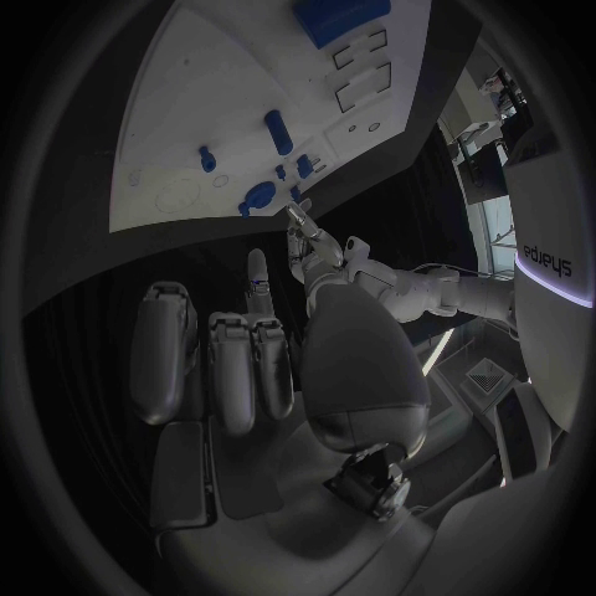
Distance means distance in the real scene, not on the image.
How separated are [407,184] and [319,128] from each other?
4.268 ft

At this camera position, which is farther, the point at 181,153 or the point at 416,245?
the point at 416,245

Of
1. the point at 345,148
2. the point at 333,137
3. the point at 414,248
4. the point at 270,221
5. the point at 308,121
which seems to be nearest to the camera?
the point at 308,121

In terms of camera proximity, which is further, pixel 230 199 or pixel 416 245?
pixel 416 245

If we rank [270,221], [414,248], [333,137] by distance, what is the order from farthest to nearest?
1. [414,248]
2. [270,221]
3. [333,137]

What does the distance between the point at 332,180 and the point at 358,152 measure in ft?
0.405

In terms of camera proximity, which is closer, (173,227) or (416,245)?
(173,227)

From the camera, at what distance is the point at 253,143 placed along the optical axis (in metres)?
0.157

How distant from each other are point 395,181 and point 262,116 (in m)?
1.334

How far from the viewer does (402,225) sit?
1053 mm

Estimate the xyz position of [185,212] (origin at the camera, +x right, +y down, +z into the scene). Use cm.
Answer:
(-17.3, -10.8, 22.1)

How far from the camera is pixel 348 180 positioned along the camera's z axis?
460mm

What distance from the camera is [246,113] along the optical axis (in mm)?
113

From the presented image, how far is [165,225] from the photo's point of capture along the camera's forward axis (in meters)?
0.218

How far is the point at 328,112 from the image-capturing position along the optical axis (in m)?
0.165

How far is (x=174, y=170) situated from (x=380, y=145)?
41.1 cm

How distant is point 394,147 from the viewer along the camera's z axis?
1.051 ft

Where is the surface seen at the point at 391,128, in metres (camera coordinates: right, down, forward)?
(0.190, -0.262, 0.226)

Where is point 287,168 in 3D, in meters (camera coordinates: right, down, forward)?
(-0.011, -0.184, 0.264)

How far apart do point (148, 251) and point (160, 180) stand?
0.172 meters

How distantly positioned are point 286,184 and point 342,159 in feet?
0.419

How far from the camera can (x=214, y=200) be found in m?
0.239

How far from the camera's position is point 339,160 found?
1.008 ft
